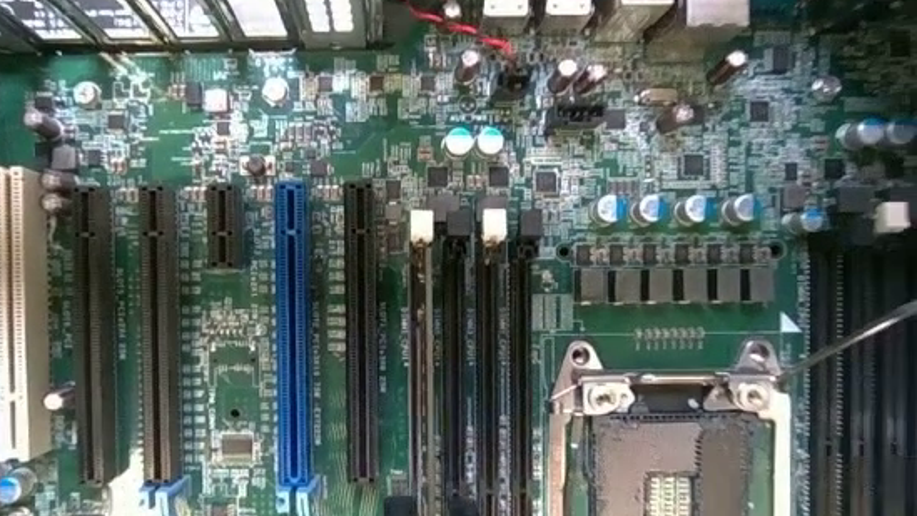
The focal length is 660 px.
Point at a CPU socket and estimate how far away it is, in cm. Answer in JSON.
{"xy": [667, 493], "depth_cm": 20.3}
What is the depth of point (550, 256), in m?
0.203
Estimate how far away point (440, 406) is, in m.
0.203
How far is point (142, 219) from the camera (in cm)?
19.5
